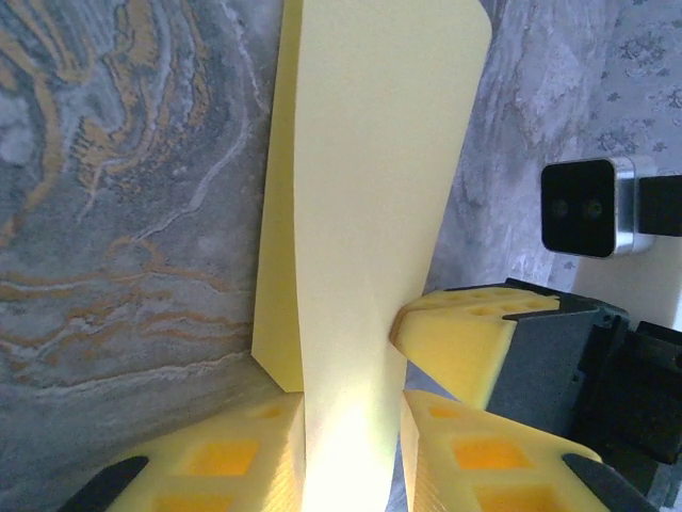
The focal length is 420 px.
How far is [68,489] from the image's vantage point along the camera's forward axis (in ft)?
0.224

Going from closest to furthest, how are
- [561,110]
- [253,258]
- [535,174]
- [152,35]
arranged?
[152,35] < [253,258] < [535,174] < [561,110]

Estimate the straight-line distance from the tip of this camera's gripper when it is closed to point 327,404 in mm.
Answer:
38

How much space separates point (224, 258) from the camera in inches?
3.29

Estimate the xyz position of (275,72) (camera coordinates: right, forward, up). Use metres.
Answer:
(-0.014, 0.082, 0.037)

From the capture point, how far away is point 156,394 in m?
0.078

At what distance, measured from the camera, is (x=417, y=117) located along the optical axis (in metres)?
0.131

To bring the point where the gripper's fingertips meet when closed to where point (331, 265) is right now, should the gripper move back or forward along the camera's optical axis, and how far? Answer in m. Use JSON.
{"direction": "forward", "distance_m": 0.019}

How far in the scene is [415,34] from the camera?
11.9 cm

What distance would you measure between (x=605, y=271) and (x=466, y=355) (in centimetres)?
9.1

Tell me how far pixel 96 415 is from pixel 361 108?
0.087 metres

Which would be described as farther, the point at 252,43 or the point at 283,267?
the point at 283,267

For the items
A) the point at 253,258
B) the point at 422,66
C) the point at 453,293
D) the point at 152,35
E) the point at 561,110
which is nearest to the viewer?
the point at 152,35

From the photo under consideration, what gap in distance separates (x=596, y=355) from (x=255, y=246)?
0.466 feet

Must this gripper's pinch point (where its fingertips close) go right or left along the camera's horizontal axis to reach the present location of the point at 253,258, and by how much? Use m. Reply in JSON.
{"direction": "left", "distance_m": 0.021}

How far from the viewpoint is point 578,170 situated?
0.591 feet

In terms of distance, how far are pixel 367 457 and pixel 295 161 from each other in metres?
0.125

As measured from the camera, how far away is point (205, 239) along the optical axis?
0.257ft

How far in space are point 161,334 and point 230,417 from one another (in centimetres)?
2.0

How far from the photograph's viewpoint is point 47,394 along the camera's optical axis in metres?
0.062

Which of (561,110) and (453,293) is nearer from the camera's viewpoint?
(453,293)

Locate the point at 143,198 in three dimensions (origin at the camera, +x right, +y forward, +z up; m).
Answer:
(-0.032, 0.067, 0.009)

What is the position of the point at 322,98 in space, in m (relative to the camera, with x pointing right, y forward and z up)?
(-0.005, 0.093, 0.035)

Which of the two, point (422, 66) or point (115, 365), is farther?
point (422, 66)

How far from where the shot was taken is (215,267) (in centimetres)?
8.2

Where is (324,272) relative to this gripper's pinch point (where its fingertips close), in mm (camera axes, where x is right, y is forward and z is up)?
(-7, 17, 31)

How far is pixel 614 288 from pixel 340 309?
0.432 feet
